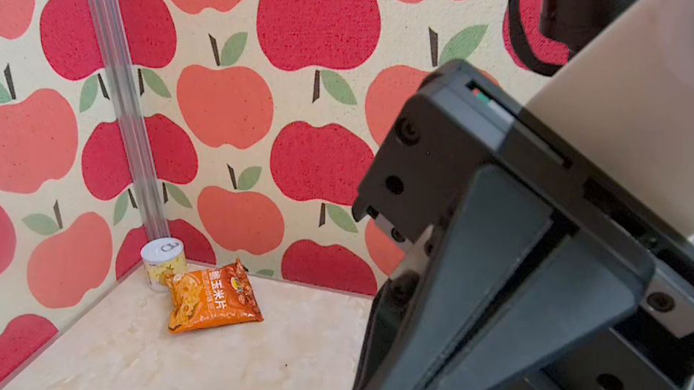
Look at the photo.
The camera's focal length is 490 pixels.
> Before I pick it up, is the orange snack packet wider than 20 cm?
No
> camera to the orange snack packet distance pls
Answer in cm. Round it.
78 cm
